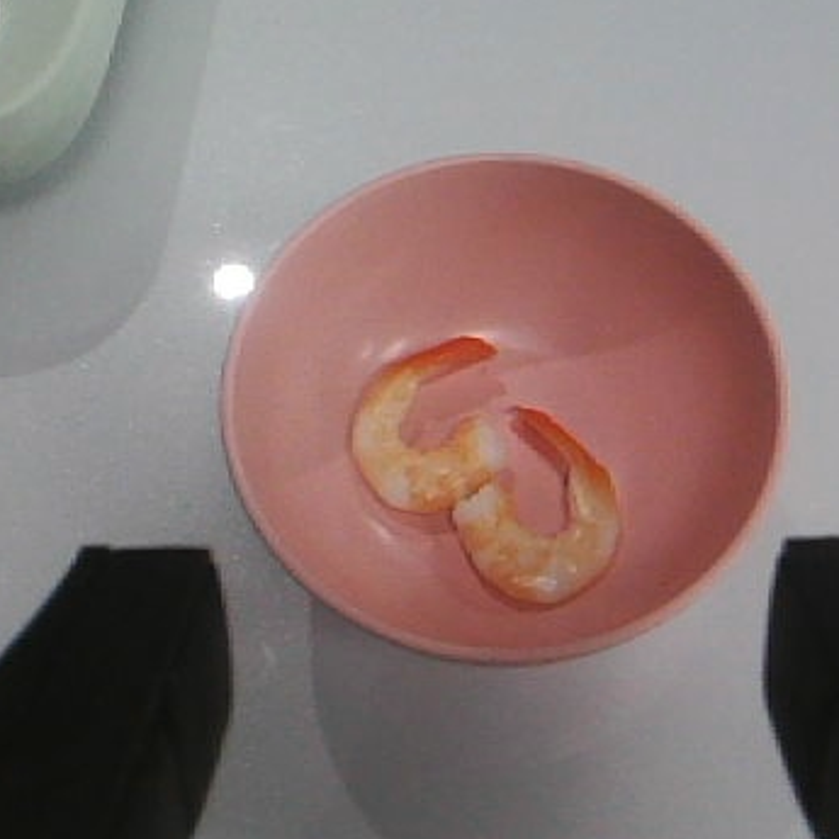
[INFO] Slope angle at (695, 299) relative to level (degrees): 63°
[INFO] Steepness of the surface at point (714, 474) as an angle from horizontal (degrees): 62°
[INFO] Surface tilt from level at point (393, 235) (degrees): 64°
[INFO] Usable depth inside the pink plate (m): 0.051 meters
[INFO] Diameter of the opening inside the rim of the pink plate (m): 0.127 meters
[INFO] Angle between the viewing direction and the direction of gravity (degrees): 25°
